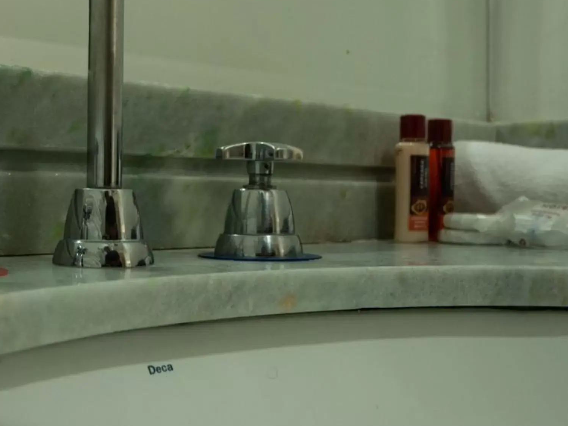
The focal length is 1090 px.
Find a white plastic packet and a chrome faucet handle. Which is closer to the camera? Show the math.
White plastic packet: at (553, 224), depth ≈ 71.0 cm
Chrome faucet handle: at (258, 206), depth ≈ 61.6 cm
Comparison: 61.6 < 71.0
Closer to the camera: chrome faucet handle
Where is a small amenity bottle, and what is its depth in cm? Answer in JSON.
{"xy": [411, 181], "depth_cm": 77.0}
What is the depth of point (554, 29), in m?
0.933
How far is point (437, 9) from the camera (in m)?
0.936
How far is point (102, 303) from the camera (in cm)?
45.5
